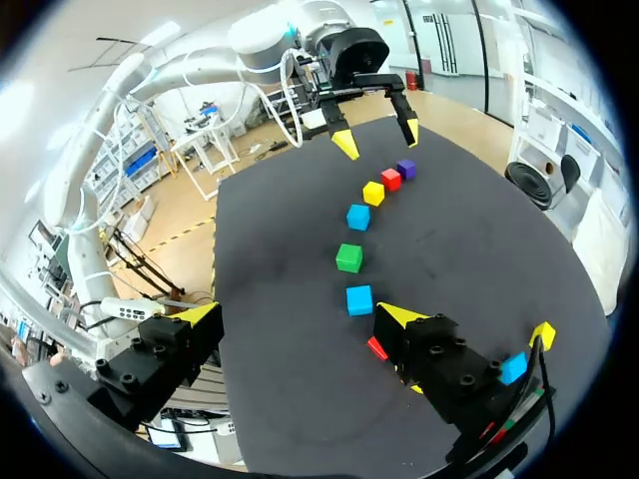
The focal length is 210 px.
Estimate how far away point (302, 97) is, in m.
2.217
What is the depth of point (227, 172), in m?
2.644
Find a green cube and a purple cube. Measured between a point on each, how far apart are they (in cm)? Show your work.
Green cube: pixel (349, 256), depth: about 29.0 cm
Purple cube: pixel (406, 169), depth: about 38.5 cm
Offset across the image: about 22.0 cm
Depth offset = 38.5 - 29.0 = 9.5 cm
Straight-line distance = sqrt(offset across the image^2 + depth offset^2) = sqrt(22.0^2 + 9.5^2) = 24.0 cm
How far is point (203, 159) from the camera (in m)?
2.573
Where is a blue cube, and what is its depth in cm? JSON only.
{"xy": [360, 294], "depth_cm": 24.8}
